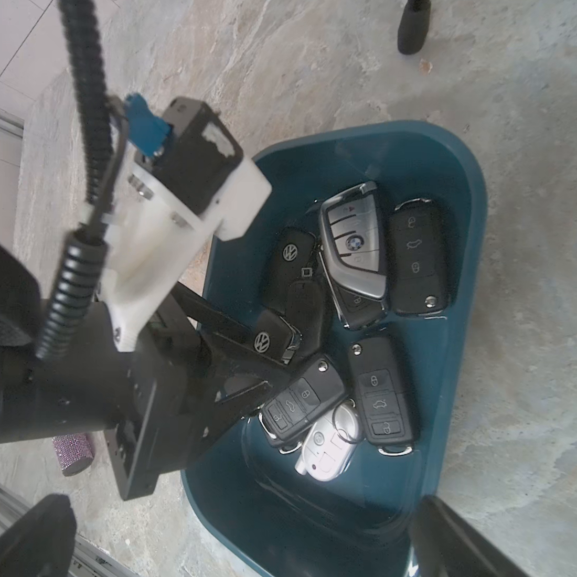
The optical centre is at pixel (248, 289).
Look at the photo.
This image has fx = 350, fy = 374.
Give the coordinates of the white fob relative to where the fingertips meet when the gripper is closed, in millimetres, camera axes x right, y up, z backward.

(63, -38, -152)

